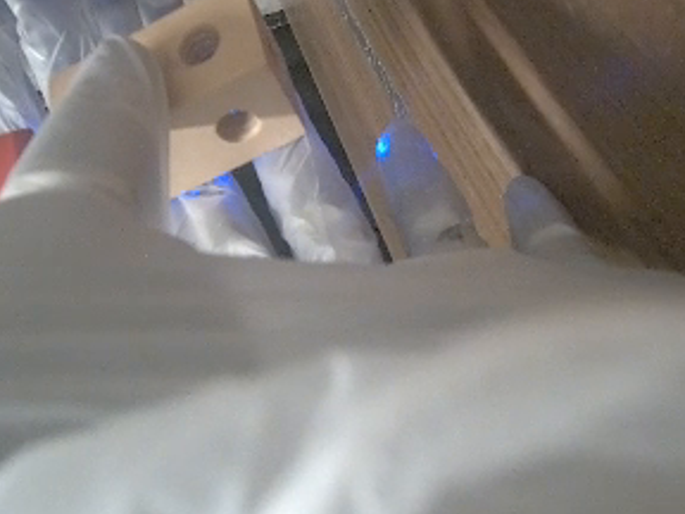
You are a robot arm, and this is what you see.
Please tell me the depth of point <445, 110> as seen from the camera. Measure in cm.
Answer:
25.7 centimetres
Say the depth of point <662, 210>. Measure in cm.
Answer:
13.1 centimetres
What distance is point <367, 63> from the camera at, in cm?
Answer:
38.3 centimetres
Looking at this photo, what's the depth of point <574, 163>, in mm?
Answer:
162 millimetres
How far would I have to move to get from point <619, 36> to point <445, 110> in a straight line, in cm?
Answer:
13.5 centimetres
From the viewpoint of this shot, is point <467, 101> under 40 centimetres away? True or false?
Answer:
true
